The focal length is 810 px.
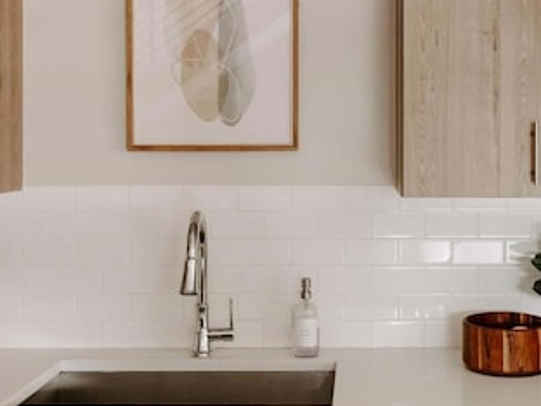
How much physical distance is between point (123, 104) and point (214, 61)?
0.99ft

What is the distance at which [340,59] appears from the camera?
2.37m

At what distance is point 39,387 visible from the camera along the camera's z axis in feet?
7.34

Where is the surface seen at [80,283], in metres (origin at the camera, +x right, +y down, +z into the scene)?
(-0.55, 0.23, 2.50)

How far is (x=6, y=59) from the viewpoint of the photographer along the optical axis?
7.71ft

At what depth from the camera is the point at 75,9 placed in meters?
2.45

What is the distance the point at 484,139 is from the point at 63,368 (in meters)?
1.33

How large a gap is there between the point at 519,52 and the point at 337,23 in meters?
0.58

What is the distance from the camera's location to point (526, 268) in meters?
2.36

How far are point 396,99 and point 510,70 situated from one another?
379mm

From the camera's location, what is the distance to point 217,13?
2.37m

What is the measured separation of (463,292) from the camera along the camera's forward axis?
2.39 m

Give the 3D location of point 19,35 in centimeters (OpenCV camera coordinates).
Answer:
(-73, -49, 245)

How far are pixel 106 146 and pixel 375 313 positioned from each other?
0.94m

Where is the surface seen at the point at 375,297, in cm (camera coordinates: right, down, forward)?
(31, 28, 242)

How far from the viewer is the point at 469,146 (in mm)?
2051

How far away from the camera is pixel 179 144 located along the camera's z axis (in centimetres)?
242

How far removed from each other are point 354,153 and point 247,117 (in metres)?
0.33
